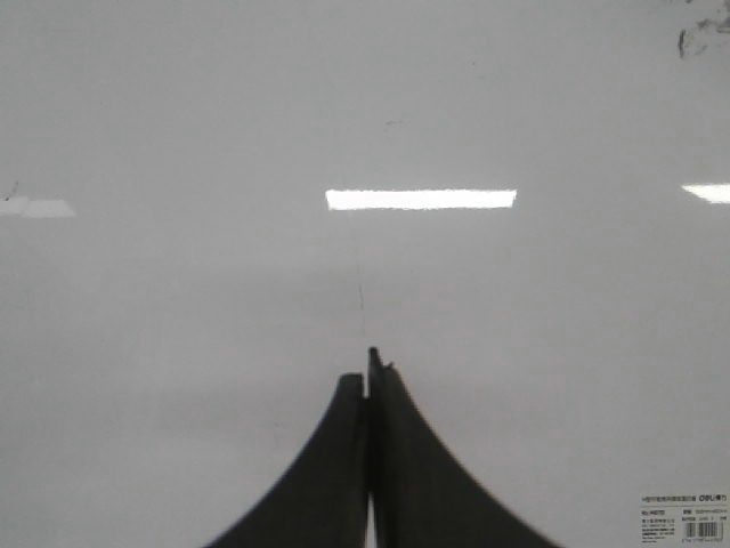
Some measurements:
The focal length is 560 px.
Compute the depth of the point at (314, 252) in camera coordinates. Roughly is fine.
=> 32cm
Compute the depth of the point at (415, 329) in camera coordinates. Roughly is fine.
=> 31cm
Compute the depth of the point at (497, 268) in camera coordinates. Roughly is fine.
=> 31cm
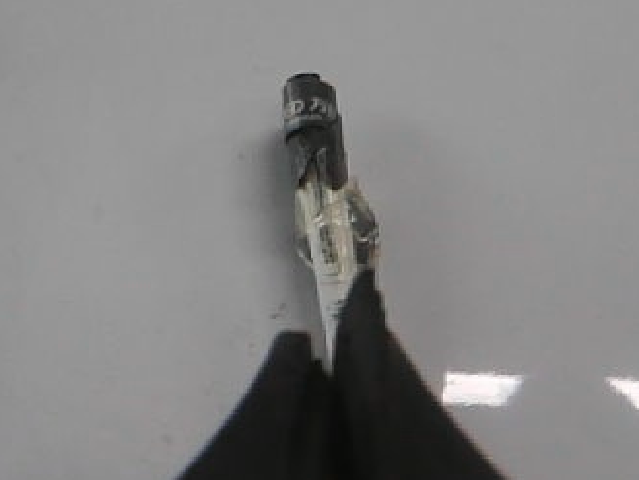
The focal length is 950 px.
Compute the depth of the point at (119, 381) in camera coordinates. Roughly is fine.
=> 34cm
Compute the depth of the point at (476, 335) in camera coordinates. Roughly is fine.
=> 34cm
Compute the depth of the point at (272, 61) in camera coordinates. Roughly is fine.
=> 37cm
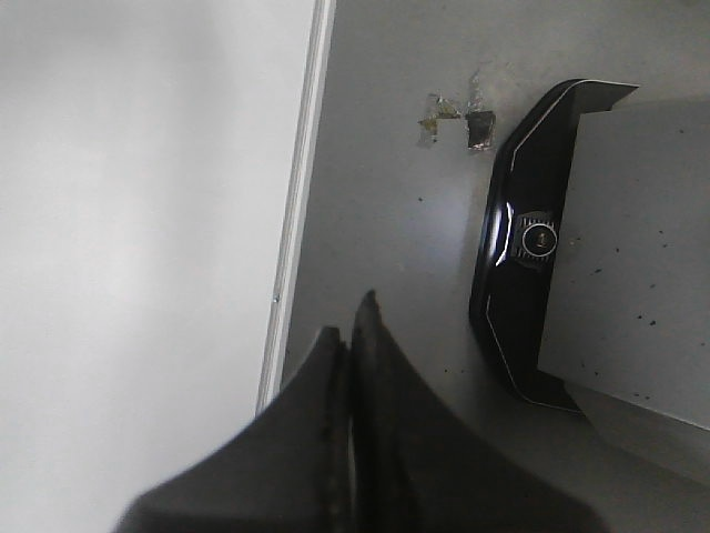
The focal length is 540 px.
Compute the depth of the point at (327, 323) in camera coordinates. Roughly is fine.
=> 102cm
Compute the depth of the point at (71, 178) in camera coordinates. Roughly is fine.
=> 34cm
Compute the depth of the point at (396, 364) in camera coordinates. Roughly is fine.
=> 10cm
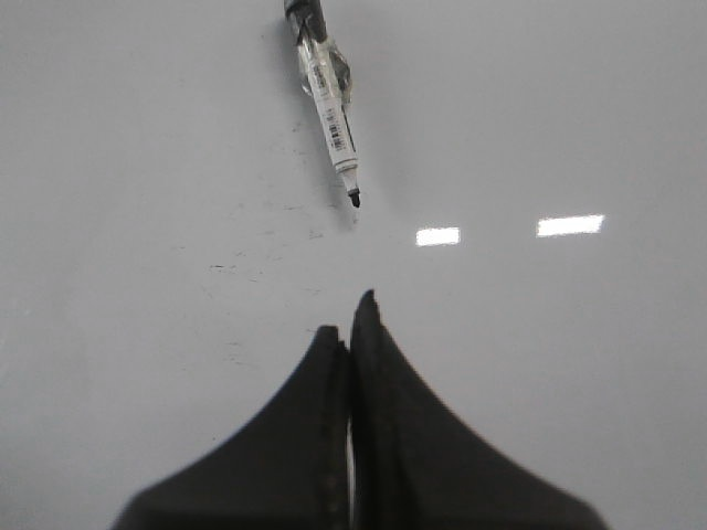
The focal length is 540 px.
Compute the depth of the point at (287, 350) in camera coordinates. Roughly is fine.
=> 32cm
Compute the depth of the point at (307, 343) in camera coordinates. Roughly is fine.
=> 32cm
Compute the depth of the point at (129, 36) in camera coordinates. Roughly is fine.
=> 34cm
